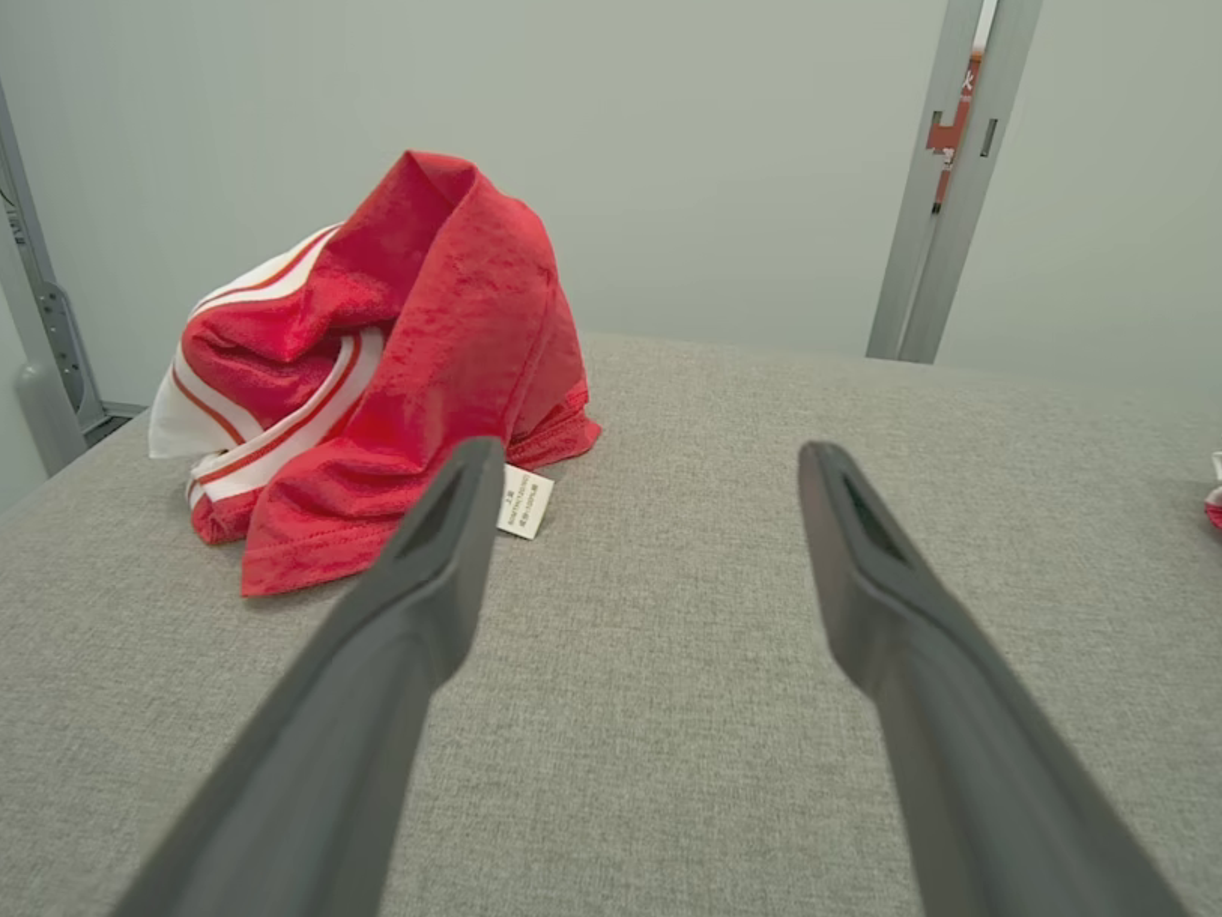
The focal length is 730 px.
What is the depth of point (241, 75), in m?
0.735
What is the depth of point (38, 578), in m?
0.285
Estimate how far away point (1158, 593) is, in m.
0.291
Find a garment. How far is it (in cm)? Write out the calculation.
Pixel: (296, 382)
Opposite edges: (197, 460), (556, 270)
Size in pixels = sqrt((556 - 197)^2 + (460 - 270)^2) = 406 px
True size: about 16.6 cm
Depth = focal length * true size / size in pixels = 730 * 16.6 / 406 = 29.8 cm
